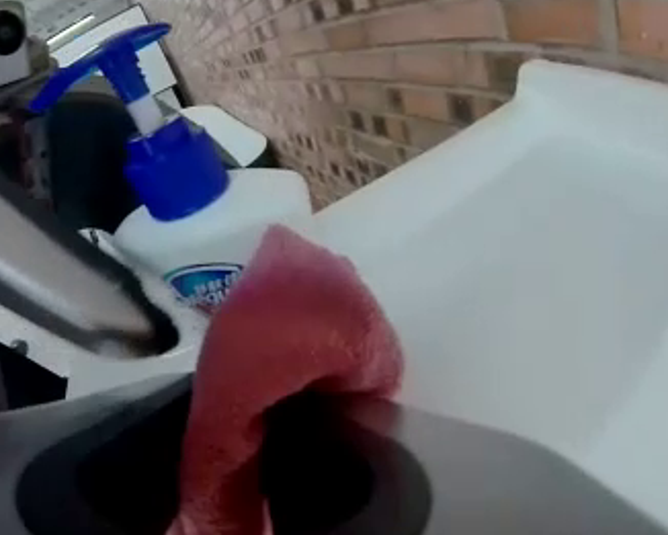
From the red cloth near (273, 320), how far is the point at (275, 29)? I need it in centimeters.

85.6

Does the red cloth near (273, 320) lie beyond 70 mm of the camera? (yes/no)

Yes.

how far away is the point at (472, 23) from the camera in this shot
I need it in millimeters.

314

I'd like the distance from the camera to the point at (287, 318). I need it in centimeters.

8.4

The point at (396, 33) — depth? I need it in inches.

16.2

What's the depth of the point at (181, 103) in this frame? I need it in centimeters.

277.8

